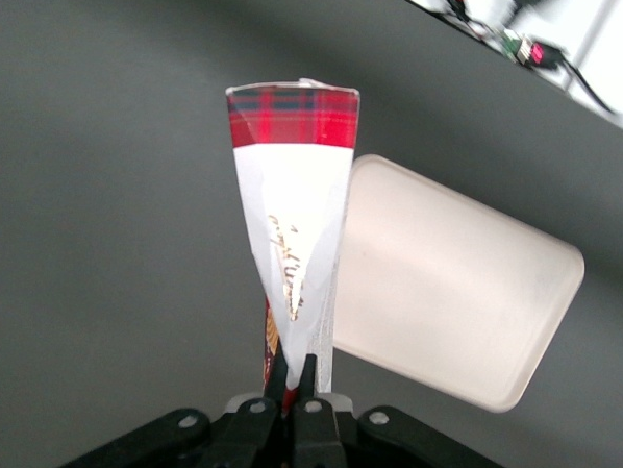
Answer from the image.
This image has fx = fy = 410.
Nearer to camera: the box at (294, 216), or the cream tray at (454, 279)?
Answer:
The box
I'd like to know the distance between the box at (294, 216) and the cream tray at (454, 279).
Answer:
50 centimetres
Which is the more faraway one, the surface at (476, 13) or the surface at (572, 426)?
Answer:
The surface at (572, 426)
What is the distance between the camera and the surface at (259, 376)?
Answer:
58 centimetres
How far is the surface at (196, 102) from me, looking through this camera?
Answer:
53 centimetres
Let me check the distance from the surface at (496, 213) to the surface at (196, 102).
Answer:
44 centimetres
